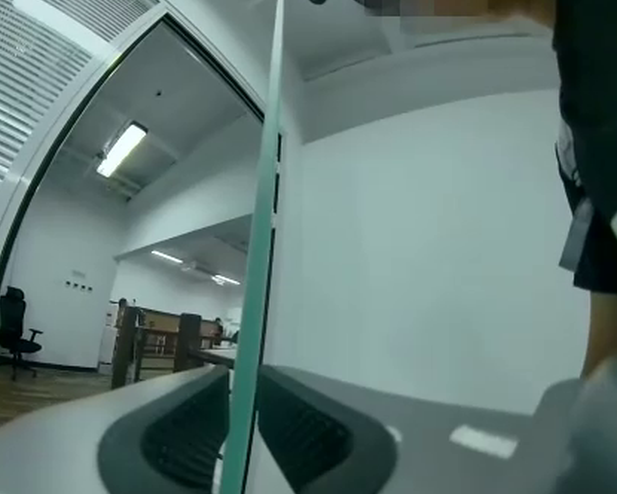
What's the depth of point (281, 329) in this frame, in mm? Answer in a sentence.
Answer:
Along the camera's viewing axis, point (281, 329) is 841 millimetres out.
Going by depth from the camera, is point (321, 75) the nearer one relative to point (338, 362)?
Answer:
no
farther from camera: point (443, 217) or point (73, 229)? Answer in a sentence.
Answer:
Seen from the camera, of point (443, 217) and point (73, 229) the further one is point (73, 229).
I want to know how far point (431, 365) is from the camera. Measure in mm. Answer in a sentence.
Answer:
Point (431, 365) sits 739 millimetres from the camera.
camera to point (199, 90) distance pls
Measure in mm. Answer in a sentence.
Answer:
The camera is separated from point (199, 90) by 1795 millimetres.
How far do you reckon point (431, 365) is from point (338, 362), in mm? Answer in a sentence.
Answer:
In the real scene, point (431, 365) and point (338, 362) are separated by 352 millimetres, point to point.
